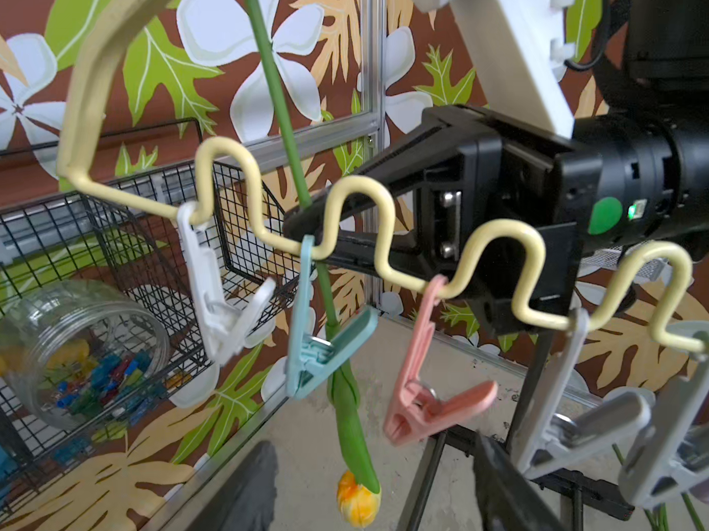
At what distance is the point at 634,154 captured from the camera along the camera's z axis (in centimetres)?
12.4

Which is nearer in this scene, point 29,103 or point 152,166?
point 29,103

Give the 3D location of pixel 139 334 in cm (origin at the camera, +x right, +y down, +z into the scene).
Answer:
(-17.0, 5.2, 28.7)

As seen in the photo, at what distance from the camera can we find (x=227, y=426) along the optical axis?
0.561 meters

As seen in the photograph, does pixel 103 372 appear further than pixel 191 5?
No

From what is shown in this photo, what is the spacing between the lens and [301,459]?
514 mm

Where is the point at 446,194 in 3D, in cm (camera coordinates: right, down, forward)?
(3.5, -2.5, 12.6)

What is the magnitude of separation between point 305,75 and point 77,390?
1.408 feet

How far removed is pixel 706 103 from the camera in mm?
128

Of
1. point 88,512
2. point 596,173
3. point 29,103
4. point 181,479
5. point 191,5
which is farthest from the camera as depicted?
point 181,479

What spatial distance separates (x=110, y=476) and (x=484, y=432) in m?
0.501

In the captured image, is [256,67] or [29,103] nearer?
[29,103]

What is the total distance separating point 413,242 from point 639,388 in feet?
2.159

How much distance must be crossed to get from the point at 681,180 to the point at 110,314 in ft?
1.042

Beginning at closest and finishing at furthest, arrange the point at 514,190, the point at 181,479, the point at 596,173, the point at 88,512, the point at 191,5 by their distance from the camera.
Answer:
1. the point at 596,173
2. the point at 514,190
3. the point at 191,5
4. the point at 88,512
5. the point at 181,479

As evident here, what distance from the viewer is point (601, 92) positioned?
0.498 feet

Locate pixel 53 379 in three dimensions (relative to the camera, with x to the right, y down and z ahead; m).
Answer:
(-0.224, 0.080, 0.275)

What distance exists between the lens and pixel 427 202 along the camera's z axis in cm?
13.9

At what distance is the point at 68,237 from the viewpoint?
29.8 cm

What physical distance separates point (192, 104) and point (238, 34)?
0.094 metres

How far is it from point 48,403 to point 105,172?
18.9cm

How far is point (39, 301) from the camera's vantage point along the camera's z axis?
245mm

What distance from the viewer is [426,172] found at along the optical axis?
125 mm
